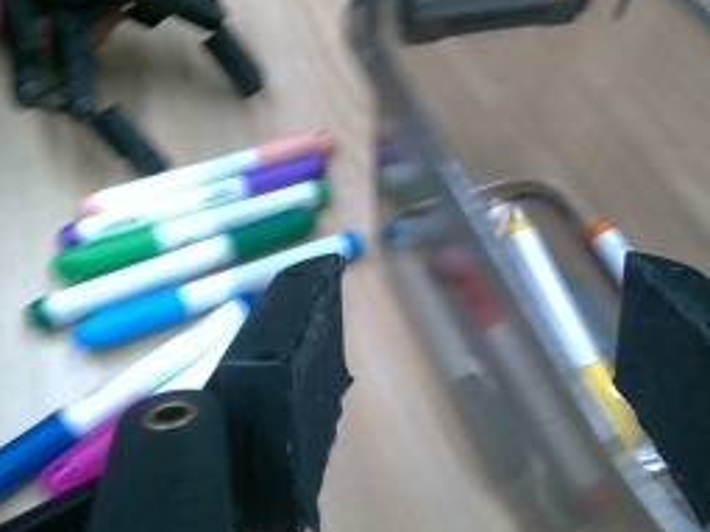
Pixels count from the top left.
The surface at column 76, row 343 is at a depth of 274 mm.
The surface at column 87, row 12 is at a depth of 316 mm.
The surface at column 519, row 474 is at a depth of 232 mm.
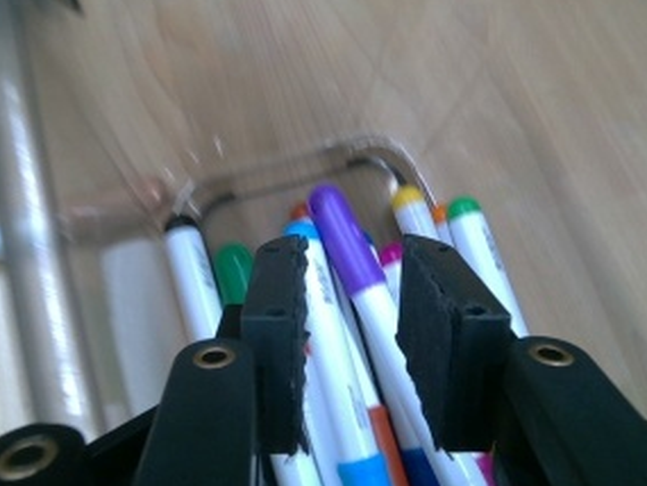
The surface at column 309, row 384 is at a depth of 181 mm.
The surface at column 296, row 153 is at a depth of 240 mm.
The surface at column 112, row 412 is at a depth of 193 mm.
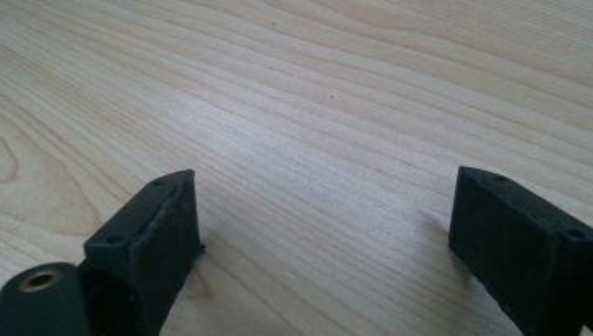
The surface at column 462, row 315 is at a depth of 94 mm.
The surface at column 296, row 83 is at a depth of 133 mm.
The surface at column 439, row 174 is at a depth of 114 mm.
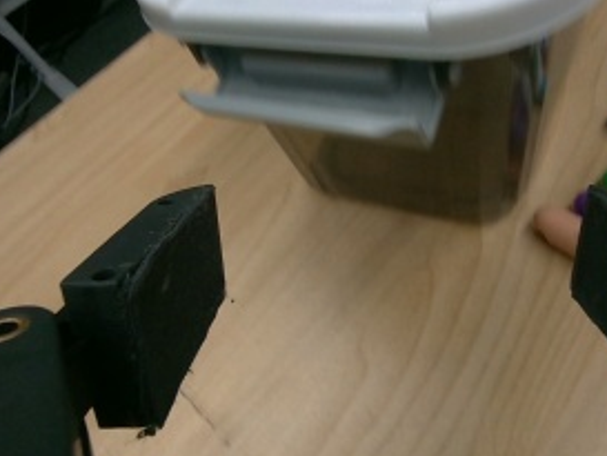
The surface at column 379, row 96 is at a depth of 160 mm.
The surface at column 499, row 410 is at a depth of 183 mm.
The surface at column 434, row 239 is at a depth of 235 mm.
